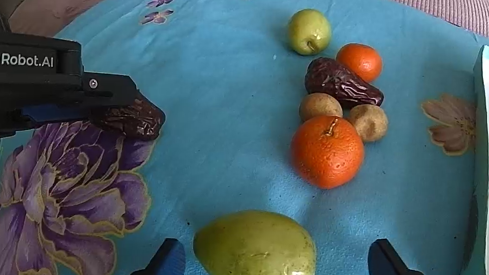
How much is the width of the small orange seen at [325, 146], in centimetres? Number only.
3.7
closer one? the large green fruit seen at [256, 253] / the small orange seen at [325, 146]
large green fruit
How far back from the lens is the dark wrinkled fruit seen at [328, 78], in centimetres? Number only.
17.4
